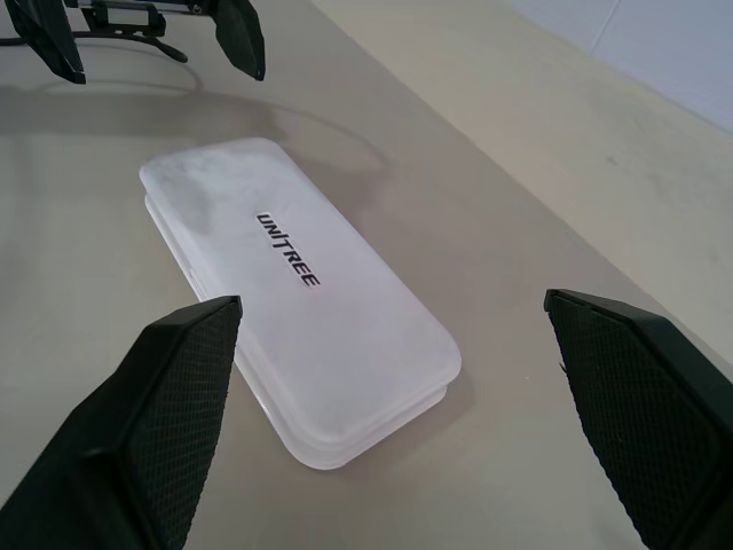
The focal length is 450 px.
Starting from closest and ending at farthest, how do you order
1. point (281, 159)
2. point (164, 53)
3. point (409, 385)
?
point (409, 385)
point (281, 159)
point (164, 53)

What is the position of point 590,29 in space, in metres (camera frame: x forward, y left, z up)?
(0.622, -0.320, 0.342)

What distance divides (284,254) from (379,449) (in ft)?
0.366

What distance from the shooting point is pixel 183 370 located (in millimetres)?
70

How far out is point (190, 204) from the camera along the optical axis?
0.848 ft

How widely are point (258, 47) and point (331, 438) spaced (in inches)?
9.16

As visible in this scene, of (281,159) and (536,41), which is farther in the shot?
(536,41)

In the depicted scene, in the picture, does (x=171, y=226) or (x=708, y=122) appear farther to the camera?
(x=708, y=122)

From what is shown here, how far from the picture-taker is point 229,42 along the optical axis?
286 mm

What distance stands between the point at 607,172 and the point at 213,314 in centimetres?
44.0

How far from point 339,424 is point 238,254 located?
108mm

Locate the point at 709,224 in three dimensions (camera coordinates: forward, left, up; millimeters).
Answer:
(391, -306, 44)

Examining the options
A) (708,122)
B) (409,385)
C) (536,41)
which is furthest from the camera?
(536,41)

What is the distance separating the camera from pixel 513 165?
0.397 meters

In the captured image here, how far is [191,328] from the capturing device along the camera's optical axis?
0.250 feet

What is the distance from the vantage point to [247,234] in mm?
251

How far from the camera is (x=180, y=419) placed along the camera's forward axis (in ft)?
0.226

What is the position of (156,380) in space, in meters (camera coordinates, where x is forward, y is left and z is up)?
(0.063, 0.029, -0.015)

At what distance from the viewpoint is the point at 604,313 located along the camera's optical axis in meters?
0.081

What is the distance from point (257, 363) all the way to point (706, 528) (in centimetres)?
17.0

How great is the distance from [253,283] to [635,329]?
0.187 m

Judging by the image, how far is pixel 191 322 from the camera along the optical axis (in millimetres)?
78

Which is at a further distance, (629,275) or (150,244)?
(629,275)
